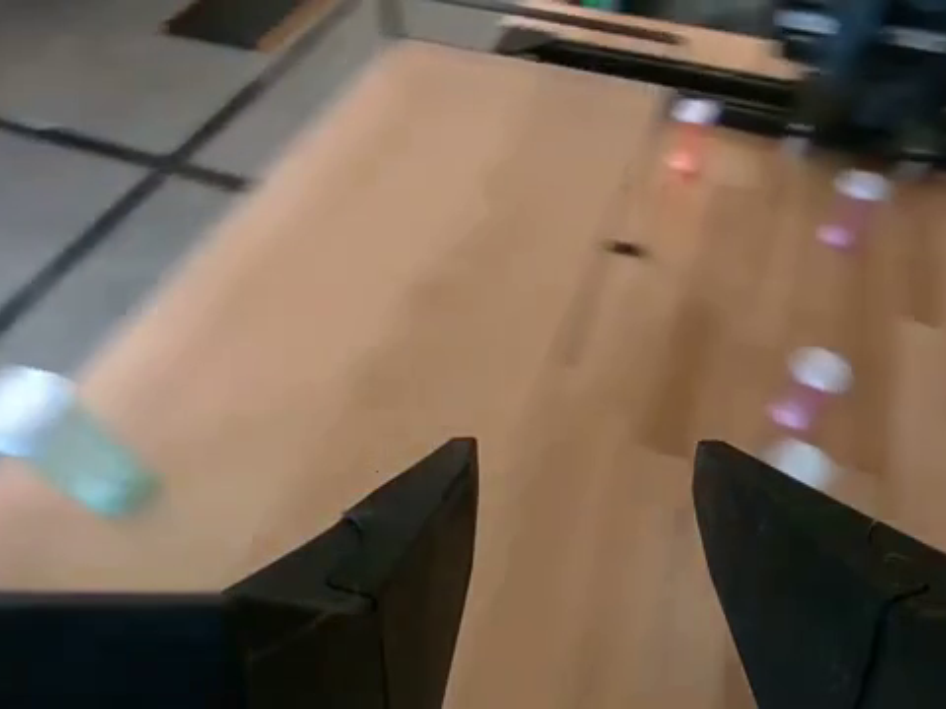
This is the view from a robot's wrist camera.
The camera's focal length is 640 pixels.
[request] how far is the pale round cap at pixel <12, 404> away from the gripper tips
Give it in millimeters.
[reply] 194 mm.
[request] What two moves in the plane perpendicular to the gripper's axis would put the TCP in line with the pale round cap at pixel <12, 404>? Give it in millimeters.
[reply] Left 174 mm / down 24 mm.
